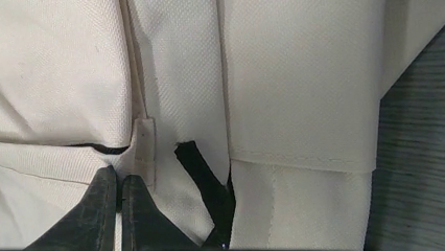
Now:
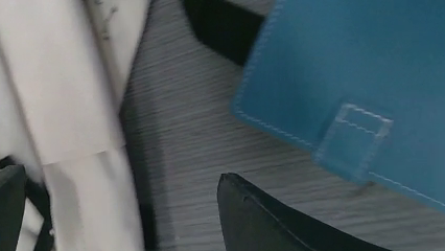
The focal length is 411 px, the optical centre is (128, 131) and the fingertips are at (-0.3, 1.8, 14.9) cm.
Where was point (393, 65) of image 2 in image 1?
out of view
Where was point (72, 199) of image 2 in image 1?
[264, 213]
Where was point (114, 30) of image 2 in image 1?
out of view
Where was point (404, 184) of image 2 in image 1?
out of view
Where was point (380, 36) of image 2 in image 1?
out of view
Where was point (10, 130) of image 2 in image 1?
[201, 106]
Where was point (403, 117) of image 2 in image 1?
out of view
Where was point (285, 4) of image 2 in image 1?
out of view
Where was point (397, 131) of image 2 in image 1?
out of view
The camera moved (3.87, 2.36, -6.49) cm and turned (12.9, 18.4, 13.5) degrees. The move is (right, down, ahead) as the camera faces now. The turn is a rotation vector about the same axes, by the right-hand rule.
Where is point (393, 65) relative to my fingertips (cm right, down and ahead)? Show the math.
Match in image 1: out of view, so can't triangulate
Estimated depth ~ 15.6 cm
Right of the camera = (x - centre x) * depth / focal length = (393 - 128) * 15.6 / 411 = 10.1 cm
Down from the camera = (y - centre y) * depth / focal length = (65 - 131) * 15.6 / 411 = -2.5 cm
From the fingertips = (right, down, depth) - fingertips = (10.1, -2.5, 15.6) - (-0.3, 1.8, 14.9) = (10.4, -4.3, 0.7) cm
Between the fingers? no
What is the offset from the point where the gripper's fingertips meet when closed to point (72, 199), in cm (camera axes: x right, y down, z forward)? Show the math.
Match in image 1: (264, 213)
Lens distortion: small
With the camera's turn undone = (264, 213) rotated by (-12.9, -18.4, -13.5) degrees = (158, 287)
Disparity in y = 287 - 199 = 88 px
Pixels from centre = 287 - 131 = 156 px
Depth = (focal length * move down - pixels from centre * move ahead) / disparity = (411 * 2.36 - 156 * (-6.49)) / 88 = (969.96 - (-1012.44)) / 88 = 1982.4 / 88 = 22.5 cm
Right of the camera = (x - centre x) * depth / focal length = (72 - 128) * 22.5 / 411 = -3.1 cm
Down from the camera = (y - centre y) * depth / focal length = (199 - 131) * 22.5 / 411 = 3.7 cm
From the fingertips = (right, down, depth) - fingertips = (-3.1, 3.7, 22.5) - (-0.3, 1.8, 14.9) = (-2.8, 1.9, 7.6) cm
Between the fingers? no
